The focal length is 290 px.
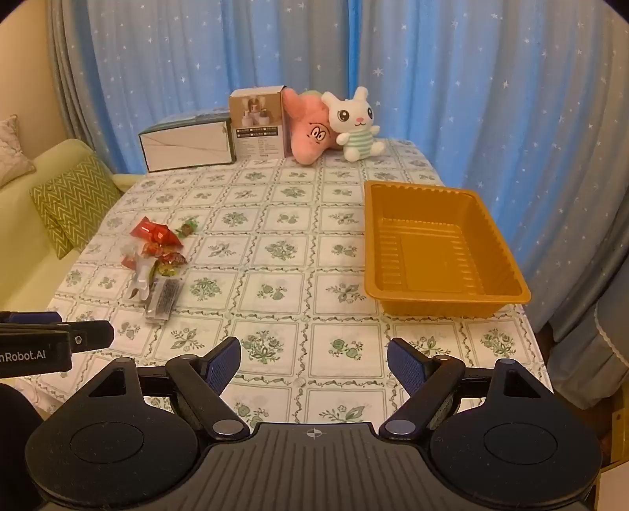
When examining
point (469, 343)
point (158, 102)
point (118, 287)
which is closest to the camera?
point (469, 343)

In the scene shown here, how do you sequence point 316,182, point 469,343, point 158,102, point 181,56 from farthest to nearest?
point 158,102, point 181,56, point 316,182, point 469,343

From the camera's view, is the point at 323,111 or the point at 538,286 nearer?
the point at 323,111

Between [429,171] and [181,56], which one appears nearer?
[429,171]

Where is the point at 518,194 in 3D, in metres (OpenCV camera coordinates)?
(0.756, -0.284, 0.866)

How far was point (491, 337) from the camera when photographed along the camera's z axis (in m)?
0.336

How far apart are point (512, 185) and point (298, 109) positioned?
77.2 centimetres

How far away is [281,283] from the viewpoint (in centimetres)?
42.1

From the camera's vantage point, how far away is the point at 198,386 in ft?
0.237

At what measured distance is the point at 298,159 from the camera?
682 mm

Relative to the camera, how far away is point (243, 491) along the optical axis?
3.9 cm

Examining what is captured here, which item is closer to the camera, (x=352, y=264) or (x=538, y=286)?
(x=352, y=264)

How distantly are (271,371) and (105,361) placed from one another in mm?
241

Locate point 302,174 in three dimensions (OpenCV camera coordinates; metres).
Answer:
(-0.024, -0.225, 0.659)

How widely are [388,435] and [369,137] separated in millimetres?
737

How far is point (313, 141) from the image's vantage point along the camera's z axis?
682mm

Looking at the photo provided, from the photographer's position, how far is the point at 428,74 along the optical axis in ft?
2.340

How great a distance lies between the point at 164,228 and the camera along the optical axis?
476 mm

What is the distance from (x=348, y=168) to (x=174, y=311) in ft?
1.668

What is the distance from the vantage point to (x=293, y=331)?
363 millimetres

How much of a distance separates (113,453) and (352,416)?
0.914 feet

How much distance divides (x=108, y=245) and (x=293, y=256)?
39.4cm

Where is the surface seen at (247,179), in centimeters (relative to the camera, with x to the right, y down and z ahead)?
(-15.3, -21.6, 65.7)
